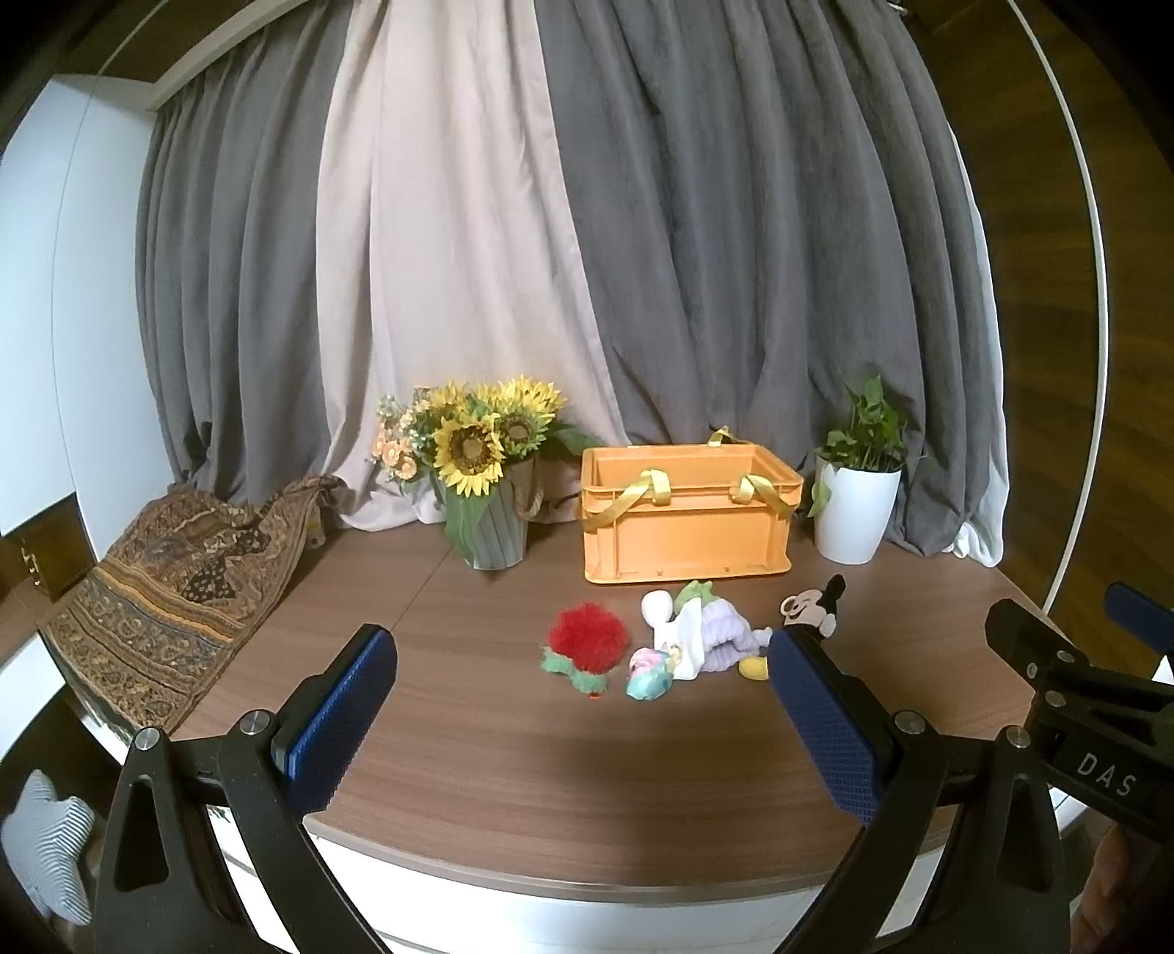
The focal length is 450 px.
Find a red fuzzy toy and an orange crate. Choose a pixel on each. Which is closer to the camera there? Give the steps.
Red fuzzy toy: pixel (588, 634), depth ≈ 42.3 cm
Orange crate: pixel (698, 534), depth ≈ 57.6 cm
Compare the depths: 42.3 < 57.6
Closer: red fuzzy toy
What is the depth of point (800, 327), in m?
0.588
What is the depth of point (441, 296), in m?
0.630
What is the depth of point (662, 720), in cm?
38.2
